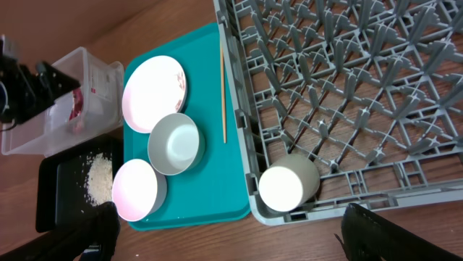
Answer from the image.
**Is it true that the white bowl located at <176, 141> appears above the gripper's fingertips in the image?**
yes

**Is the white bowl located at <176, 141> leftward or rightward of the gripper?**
left

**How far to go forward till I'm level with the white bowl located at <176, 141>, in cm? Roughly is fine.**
37

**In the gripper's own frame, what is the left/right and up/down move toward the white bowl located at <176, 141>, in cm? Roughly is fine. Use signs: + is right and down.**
[-12, 16]

